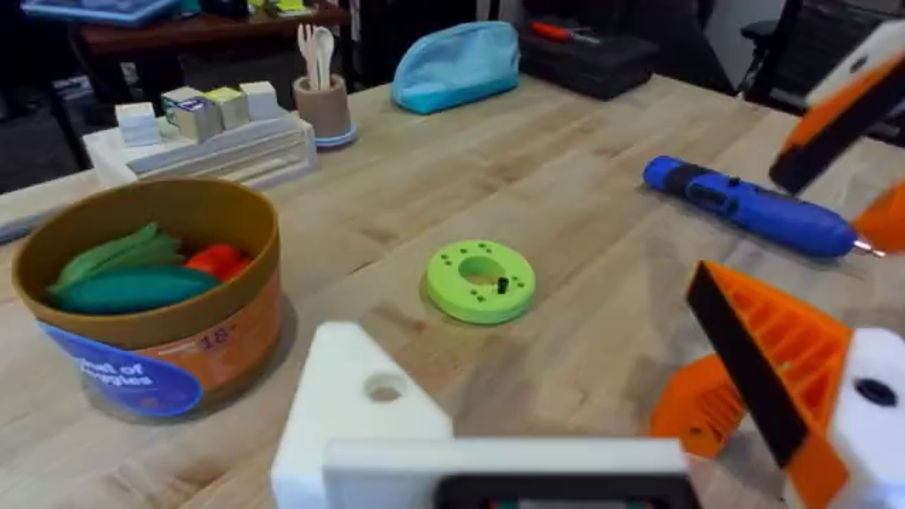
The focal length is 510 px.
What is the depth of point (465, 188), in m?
0.560
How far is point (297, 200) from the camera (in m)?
0.520
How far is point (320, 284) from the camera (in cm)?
42.3
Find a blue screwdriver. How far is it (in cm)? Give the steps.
Position in the image: (758, 208)
Endpoints: (742, 229), (757, 185)
Apparent size = √((757 − 742)² + (229 − 185)²) = 46 px
True size ≈ 4.6 cm
Depth = focal length × true size / apparent size = 510 × 4.6 / 46 = 51.0 cm
